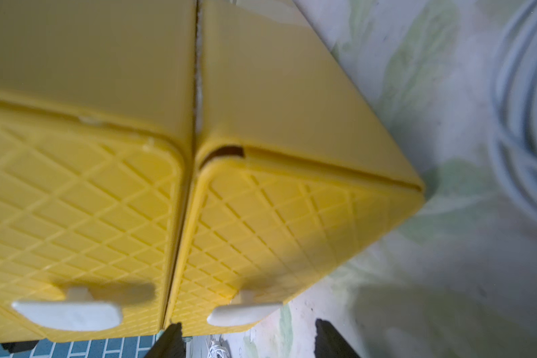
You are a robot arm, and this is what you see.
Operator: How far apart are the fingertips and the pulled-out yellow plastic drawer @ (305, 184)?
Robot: About 6.9 centimeters
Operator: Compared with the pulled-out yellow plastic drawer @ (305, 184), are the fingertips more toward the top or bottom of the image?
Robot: Bottom
